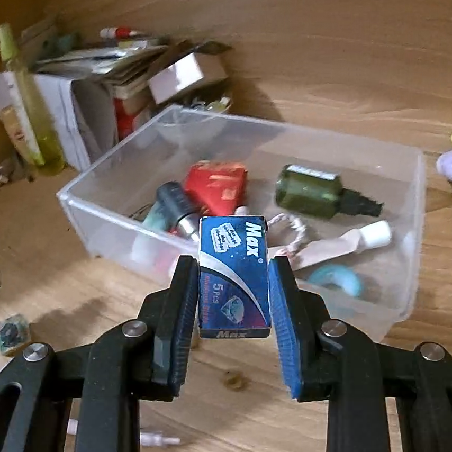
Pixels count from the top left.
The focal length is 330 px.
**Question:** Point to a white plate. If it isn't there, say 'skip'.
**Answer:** skip

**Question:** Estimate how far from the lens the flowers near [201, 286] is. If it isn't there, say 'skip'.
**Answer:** skip

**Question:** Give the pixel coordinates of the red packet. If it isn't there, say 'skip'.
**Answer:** [217, 182]

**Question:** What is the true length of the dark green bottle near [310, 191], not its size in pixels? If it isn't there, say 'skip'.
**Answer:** Tip to tip, the dark green bottle near [310, 191] measures about 9.7 cm.

